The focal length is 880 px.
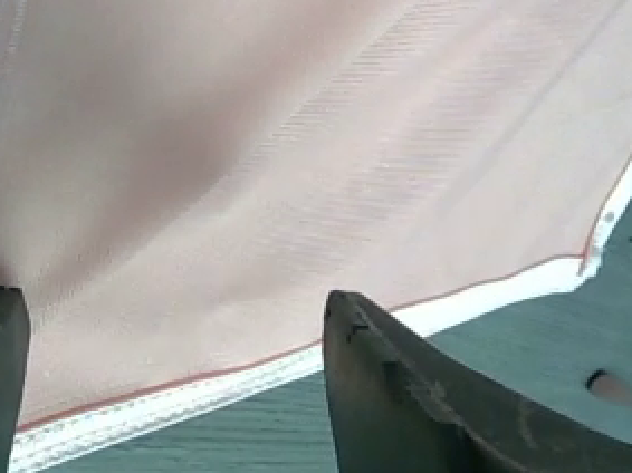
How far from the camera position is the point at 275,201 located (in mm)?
181

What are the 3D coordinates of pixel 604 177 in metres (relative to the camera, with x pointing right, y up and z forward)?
(0.088, 0.019, 0.286)

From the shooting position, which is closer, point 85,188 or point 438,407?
point 438,407

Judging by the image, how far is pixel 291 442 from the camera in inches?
9.88

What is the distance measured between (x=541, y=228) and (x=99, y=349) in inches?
6.19

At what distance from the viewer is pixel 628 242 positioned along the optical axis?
0.340m

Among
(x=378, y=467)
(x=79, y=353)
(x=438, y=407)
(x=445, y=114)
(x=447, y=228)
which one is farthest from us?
(x=447, y=228)

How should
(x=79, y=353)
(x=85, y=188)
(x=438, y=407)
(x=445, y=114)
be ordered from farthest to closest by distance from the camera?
(x=445, y=114), (x=79, y=353), (x=85, y=188), (x=438, y=407)

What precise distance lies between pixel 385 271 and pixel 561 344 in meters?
0.150

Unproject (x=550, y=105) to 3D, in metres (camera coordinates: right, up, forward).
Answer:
(0.060, 0.034, 0.237)

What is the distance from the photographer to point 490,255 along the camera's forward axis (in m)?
0.266

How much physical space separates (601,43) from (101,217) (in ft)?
0.489

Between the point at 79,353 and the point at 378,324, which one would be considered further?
the point at 79,353

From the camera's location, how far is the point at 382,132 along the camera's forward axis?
195mm

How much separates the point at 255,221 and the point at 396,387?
7.8 cm

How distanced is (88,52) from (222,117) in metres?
0.033

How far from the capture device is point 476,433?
0.286 ft

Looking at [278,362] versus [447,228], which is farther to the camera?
[447,228]

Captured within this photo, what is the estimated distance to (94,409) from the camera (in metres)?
0.178

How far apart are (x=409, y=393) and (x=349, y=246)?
4.32 inches

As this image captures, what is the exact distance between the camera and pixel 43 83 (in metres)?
0.127

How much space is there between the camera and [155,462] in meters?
0.210

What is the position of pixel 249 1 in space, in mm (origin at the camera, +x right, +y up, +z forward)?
(-11, 40, 146)
